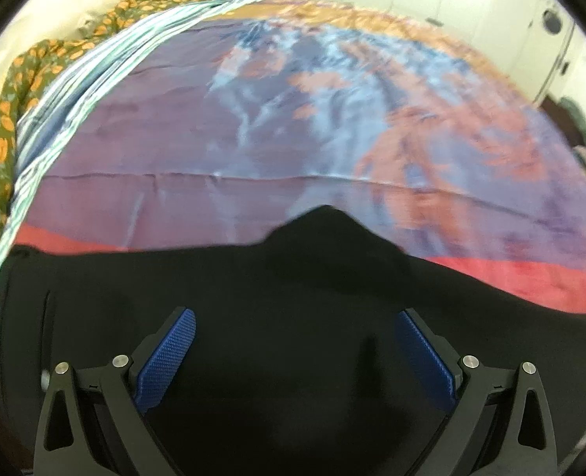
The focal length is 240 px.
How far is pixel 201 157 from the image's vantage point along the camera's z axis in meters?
0.20

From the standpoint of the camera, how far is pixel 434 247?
0.17 m

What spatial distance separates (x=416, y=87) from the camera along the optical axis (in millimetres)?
287

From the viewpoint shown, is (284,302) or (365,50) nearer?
(284,302)

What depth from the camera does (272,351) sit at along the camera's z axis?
0.363 feet

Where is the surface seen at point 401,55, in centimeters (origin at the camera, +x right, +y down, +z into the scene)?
(23.0, -39.1, 36.6)

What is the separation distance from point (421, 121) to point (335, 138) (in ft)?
0.42

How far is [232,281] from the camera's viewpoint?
0.13m

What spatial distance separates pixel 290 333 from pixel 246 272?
4.4 centimetres

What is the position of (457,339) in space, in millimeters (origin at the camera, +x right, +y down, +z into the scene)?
(104, 65, 118)

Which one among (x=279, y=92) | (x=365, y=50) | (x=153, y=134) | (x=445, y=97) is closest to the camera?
(x=153, y=134)

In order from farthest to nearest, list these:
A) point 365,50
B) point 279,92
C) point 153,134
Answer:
point 365,50 → point 279,92 → point 153,134

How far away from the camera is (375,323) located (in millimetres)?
122

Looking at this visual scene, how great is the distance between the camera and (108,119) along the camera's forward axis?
0.23m

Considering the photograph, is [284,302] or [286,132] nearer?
[284,302]

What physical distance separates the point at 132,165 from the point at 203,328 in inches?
6.91

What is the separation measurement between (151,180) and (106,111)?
20.4 cm

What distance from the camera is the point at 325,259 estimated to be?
5.46 inches

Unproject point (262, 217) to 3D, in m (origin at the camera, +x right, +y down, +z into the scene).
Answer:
(-0.021, -0.014, 0.170)

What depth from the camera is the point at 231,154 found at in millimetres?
198

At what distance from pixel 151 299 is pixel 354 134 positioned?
0.733 ft

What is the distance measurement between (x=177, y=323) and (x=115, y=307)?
6.5 cm
